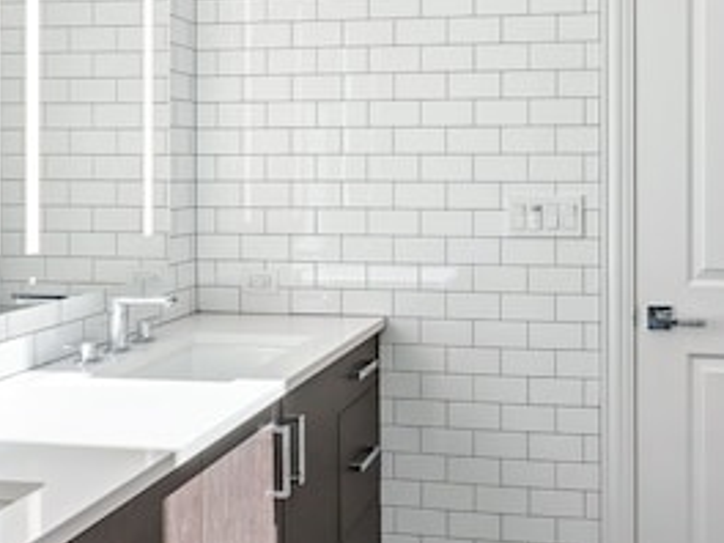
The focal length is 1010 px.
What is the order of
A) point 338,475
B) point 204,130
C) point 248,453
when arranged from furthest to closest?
point 204,130 → point 338,475 → point 248,453

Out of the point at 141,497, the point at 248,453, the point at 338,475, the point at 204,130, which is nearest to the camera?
the point at 141,497

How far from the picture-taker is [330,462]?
2.53 m

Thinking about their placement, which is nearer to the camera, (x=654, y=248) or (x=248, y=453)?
(x=248, y=453)

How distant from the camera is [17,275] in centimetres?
230

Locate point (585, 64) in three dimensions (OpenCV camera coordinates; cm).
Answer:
(62, -57, 268)

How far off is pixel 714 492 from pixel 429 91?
1.36 metres

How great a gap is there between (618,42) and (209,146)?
124 cm

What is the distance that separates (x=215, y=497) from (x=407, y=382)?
112 centimetres

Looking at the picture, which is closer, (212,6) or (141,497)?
(141,497)

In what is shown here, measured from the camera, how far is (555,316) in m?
2.80

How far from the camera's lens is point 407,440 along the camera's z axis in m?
2.97

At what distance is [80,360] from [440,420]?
1.02 m

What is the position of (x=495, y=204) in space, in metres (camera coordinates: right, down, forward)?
(0.38, -0.19, 2.81)

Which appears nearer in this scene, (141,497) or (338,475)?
(141,497)

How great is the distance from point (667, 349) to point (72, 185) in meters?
1.59

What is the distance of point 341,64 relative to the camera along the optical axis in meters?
2.89

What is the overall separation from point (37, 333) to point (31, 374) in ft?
0.33

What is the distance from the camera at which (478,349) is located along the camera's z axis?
2874mm

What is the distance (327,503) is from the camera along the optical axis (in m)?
2.51

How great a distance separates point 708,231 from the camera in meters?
2.66

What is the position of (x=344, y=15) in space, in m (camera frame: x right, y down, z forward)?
(-0.05, -0.74, 2.88)

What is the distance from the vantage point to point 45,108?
2.35 meters
